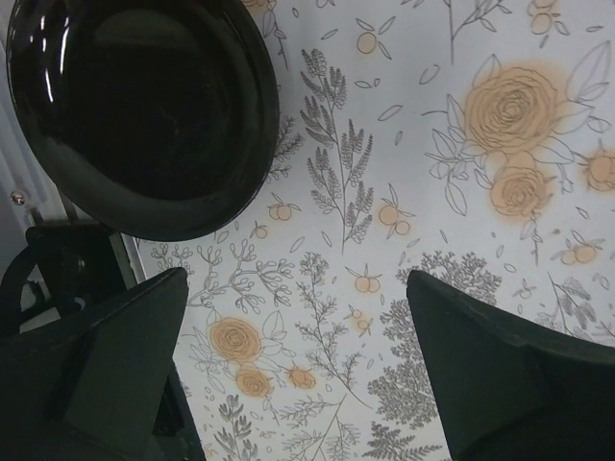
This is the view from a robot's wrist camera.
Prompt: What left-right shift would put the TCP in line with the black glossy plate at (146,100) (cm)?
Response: The TCP must translate sideways to align with the black glossy plate at (146,100), by 8.2 cm to the left.

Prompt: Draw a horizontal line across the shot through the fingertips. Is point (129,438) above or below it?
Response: Point (129,438) appears below the fingertips in the shot.

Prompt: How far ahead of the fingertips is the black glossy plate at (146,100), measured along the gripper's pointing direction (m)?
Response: The fingertips would draw even with the black glossy plate at (146,100) after a forward move of 0.102 m.

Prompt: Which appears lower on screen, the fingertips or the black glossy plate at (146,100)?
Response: In the image, the fingertips appear lower than the black glossy plate at (146,100).

